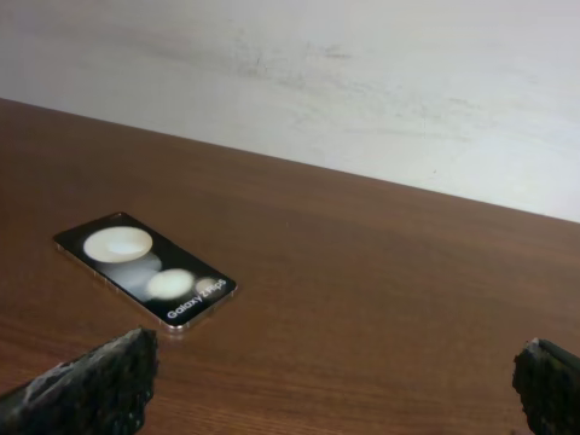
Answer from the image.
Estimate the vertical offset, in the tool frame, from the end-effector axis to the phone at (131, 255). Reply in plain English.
In the gripper's own frame, the vertical correction needed to align with the phone at (131, 255) is 11.3 cm down.
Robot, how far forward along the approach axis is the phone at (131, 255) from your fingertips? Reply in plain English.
The axial distance from the jaws to the phone at (131, 255) is 23.0 cm.
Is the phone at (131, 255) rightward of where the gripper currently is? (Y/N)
N
